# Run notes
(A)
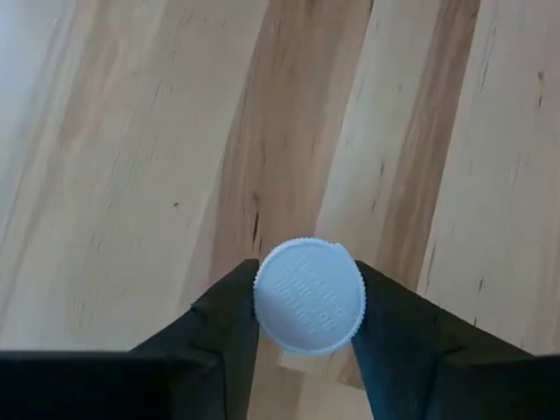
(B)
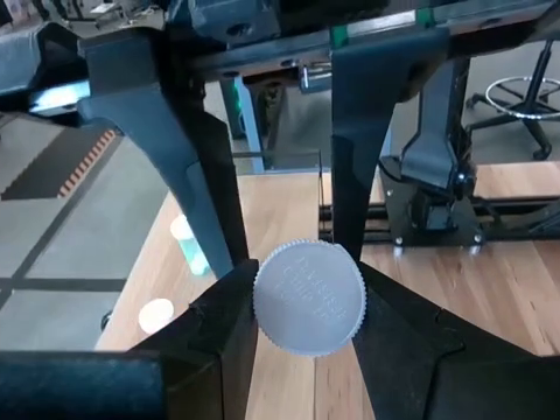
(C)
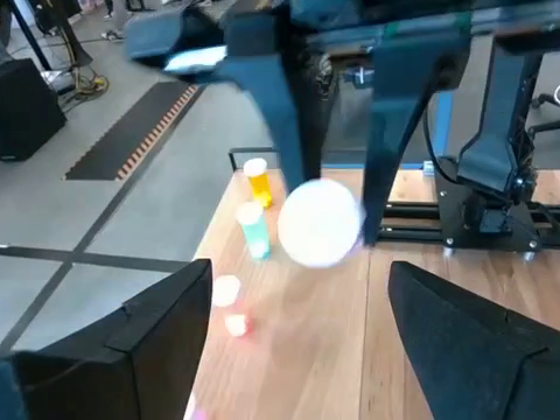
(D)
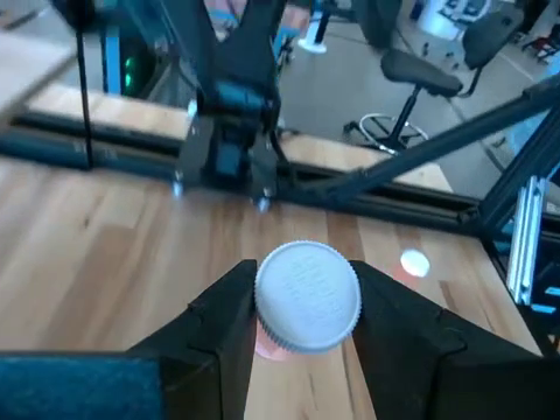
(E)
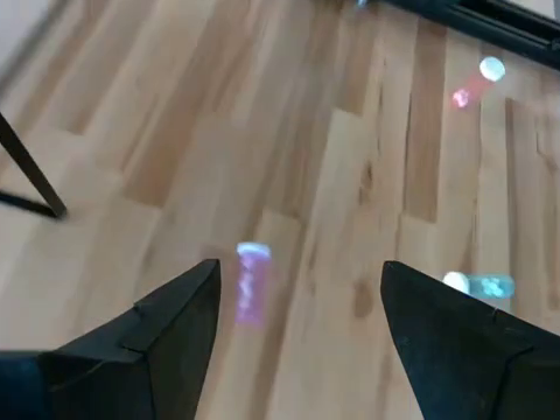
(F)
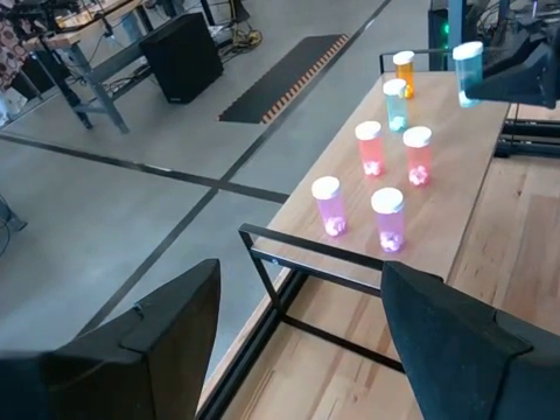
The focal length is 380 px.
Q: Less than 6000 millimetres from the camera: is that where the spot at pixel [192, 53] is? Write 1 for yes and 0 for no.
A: 1
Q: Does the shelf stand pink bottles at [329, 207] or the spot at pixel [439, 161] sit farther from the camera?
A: The spot at pixel [439, 161].
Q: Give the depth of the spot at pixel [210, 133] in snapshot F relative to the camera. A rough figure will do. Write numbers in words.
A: Two thousand nine hundred eighteen millimetres.
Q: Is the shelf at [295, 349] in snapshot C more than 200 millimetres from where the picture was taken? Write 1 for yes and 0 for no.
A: 1
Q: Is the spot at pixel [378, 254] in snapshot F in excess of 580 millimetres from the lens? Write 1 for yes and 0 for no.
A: 0
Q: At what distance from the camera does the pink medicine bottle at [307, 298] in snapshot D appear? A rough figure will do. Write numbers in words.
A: Eighty-nine millimetres.
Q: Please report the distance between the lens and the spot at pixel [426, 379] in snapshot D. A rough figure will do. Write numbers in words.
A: Sixty-four millimetres.
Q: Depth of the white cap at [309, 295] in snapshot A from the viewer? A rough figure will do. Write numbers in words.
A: Eighty-six millimetres.
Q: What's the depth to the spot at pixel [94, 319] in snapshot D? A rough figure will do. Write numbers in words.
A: Three hundred seventeen millimetres.
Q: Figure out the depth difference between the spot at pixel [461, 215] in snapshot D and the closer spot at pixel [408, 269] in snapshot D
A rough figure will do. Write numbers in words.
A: Seventy-two millimetres.
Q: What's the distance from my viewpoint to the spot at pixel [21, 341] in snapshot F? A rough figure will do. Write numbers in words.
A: One thousand eight hundred thirty millimetres.
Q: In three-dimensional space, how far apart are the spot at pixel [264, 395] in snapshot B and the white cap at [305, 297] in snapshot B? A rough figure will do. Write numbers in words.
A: Two hundred thirty-one millimetres.
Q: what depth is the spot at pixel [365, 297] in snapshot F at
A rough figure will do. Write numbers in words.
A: Five hundred one millimetres.
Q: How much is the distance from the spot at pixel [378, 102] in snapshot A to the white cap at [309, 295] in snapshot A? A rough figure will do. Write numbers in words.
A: One hundred millimetres.
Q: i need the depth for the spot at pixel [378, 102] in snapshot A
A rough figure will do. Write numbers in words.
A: One hundred fifty-six millimetres.
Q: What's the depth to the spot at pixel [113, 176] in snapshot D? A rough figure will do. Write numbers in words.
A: Four hundred fifty-seven millimetres.
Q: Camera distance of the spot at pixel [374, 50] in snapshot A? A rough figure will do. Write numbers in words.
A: One hundred fifty-nine millimetres.
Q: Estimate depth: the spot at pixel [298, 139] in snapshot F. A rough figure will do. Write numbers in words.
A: Two thousand five hundred nine millimetres.
